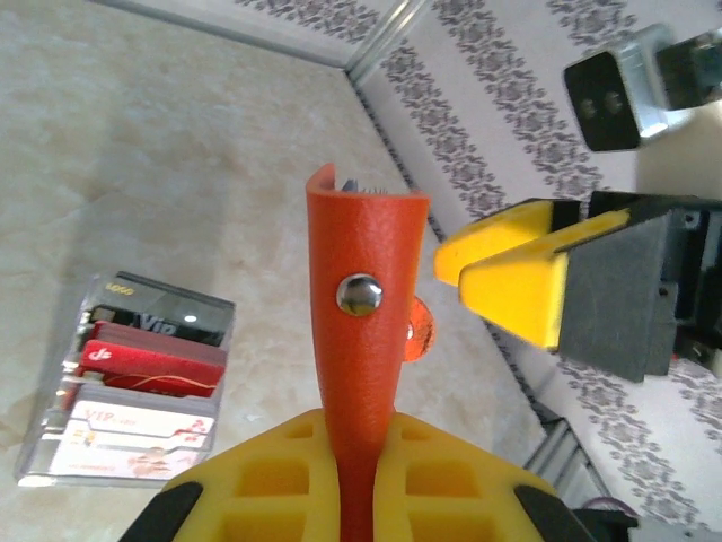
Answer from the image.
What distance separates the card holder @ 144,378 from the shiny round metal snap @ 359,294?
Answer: Approx. 11.0 inches
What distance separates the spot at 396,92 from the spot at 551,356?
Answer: Approx. 21.4 inches
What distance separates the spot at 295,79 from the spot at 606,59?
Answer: Approx. 23.3 inches
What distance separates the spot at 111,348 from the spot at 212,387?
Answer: Approx. 2.9 inches
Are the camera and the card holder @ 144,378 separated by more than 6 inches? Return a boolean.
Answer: True
